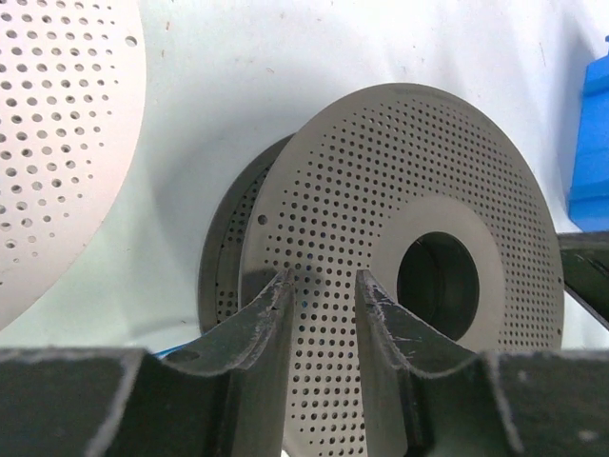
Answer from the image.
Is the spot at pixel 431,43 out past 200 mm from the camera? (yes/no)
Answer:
Yes
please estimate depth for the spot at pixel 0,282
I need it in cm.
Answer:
11 cm
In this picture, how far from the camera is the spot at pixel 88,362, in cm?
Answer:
4 cm
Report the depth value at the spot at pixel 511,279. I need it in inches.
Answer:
9 in
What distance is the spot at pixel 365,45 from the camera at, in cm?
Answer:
28 cm
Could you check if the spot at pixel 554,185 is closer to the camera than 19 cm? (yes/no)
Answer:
No
